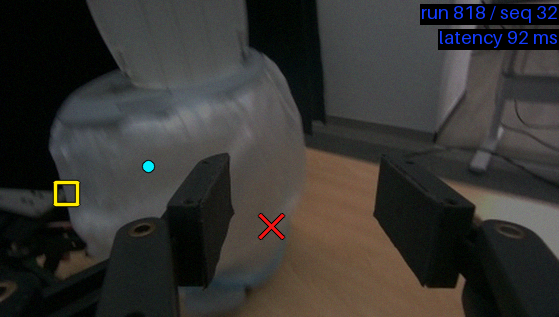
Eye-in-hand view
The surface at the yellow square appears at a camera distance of 246 millimeters.
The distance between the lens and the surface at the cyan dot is 210 millimeters.
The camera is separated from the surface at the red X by 290 millimeters.
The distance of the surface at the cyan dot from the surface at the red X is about 134 millimeters.
